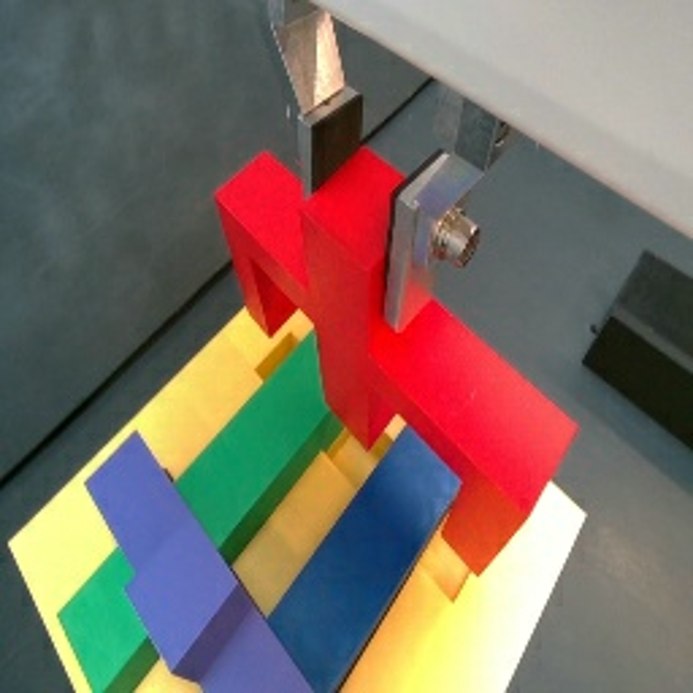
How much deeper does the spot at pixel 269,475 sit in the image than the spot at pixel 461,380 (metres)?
0.07 metres
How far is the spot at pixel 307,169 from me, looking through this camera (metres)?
0.14 metres
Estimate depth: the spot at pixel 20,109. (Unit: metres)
0.30 metres
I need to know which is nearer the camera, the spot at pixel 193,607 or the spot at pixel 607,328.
the spot at pixel 193,607
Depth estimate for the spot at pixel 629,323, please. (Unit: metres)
0.30 metres
